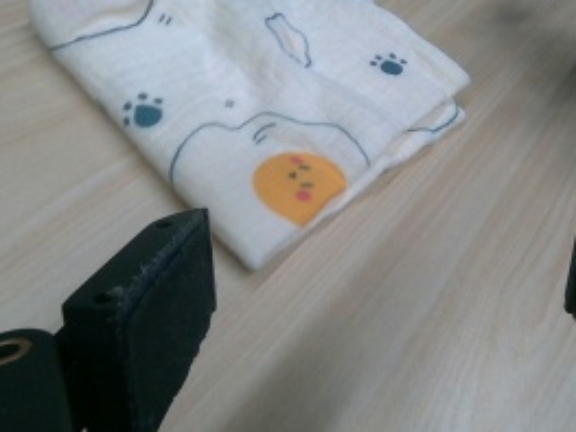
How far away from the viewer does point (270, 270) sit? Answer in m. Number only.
0.172
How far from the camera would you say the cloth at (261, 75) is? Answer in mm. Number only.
203
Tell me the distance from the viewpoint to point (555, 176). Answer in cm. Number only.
22.5
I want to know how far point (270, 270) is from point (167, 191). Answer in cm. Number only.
4.9
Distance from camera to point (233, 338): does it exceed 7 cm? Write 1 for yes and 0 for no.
1
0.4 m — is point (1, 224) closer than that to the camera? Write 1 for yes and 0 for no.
1
